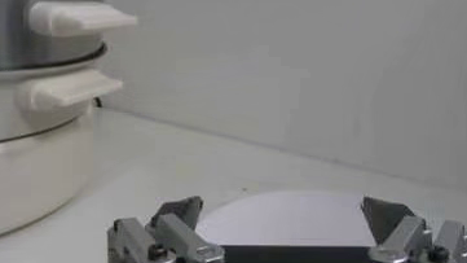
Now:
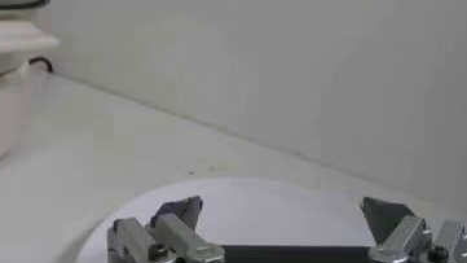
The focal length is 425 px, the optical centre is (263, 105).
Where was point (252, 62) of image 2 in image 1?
[288, 80]
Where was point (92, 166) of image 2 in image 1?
[156, 192]
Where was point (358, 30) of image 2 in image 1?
[386, 41]
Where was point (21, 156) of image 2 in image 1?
[93, 188]
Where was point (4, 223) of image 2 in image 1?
[94, 250]
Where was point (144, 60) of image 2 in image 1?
[186, 87]
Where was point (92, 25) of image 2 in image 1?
[135, 60]
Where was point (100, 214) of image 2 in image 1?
hidden
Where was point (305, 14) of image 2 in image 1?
[334, 31]
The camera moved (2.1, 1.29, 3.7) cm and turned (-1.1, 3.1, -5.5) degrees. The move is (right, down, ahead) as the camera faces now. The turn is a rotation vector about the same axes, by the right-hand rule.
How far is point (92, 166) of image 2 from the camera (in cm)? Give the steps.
In image 1: (156, 192)
Lens distortion: small
Without the rotation = (156, 192) rotated by (1.1, -3.1, 5.5) degrees = (124, 173)
Disparity in x = 124 - 92 = 32 px
Pixels from centre = 124 - 263 = -139 px
Depth = (focal length * move right - pixels from centre * move ahead) / disparity = (425 * 2.1 - (-139) * 3.7) / 32 = (892.5 - (-514.3)) / 32 = 1406.8 / 32 = 44.0 cm
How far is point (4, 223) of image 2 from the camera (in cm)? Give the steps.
In image 1: (94, 250)
Lens distortion: small
Without the rotation = (94, 250) rotated by (1.1, -3.1, 5.5) degrees = (55, 226)
Disparity in x = 55 - 4 = 51 px
Pixels from centre = 55 - 263 = -208 px
Depth = (focal length * move right - pixels from centre * move ahead) / disparity = (425 * 2.1 - (-208) * 3.7) / 51 = (892.5 - (-769.6)) / 51 = 1662.1 / 51 = 32.6 cm
